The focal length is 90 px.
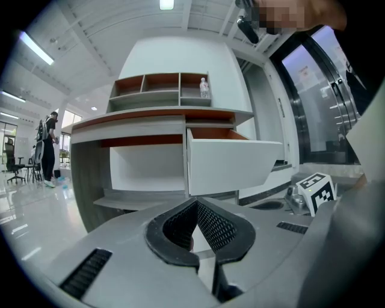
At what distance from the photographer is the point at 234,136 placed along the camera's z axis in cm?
32.5

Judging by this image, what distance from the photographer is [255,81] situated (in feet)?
5.312

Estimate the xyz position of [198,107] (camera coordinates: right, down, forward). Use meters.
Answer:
(0.014, -0.155, 0.290)

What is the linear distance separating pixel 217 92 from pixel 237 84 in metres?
0.319

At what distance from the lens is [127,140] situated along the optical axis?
1.618 feet

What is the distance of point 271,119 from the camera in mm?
1502

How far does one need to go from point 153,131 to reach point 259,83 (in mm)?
2590

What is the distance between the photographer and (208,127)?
0.348 metres

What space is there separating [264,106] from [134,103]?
7.655 feet

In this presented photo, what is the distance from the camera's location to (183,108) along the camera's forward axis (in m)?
0.282

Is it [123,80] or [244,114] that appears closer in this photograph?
[244,114]

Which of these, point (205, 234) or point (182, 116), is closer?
point (205, 234)

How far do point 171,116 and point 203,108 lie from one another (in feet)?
0.388

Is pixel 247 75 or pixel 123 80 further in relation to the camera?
pixel 247 75

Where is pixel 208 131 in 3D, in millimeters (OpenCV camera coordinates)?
(54, -91, 367)

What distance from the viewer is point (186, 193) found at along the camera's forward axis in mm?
324

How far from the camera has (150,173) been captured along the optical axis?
2.231 ft
